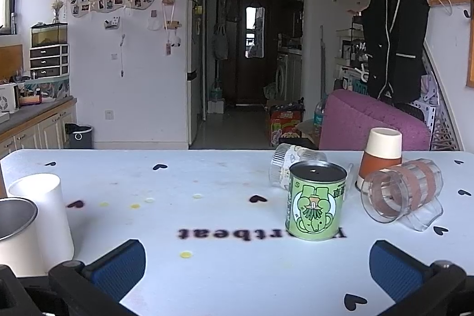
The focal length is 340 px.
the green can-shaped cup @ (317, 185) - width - 0.067 m
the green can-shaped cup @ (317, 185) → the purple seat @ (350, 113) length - 1.022 m
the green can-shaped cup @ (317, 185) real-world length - 0.103 m
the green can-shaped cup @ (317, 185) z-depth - 0.398 m
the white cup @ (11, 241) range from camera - 0.216 m
